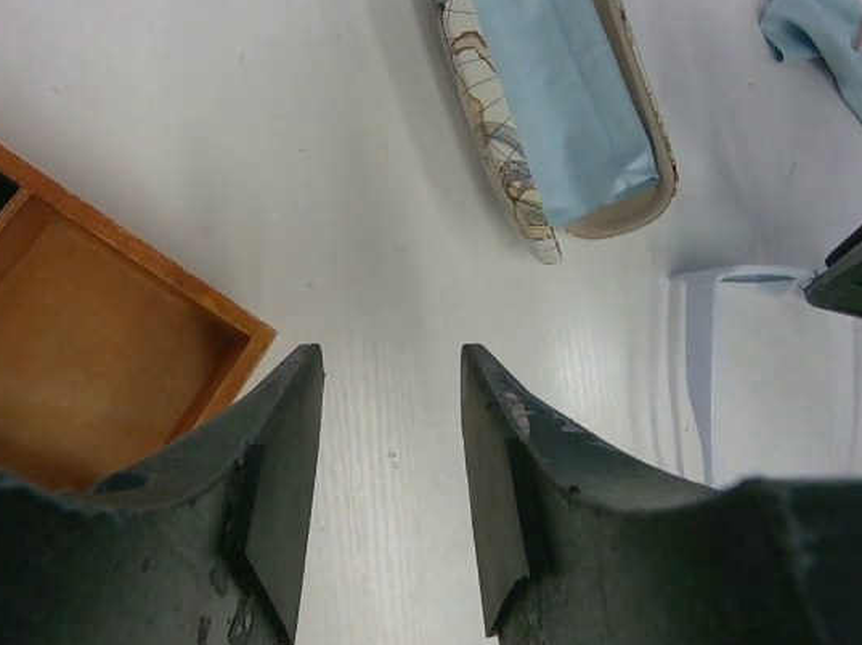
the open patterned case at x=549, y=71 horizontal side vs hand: right
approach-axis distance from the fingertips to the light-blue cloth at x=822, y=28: 10.6 inches
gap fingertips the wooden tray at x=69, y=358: 5.6 inches
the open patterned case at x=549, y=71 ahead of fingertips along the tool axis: 7.2 inches
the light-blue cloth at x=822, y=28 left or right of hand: right
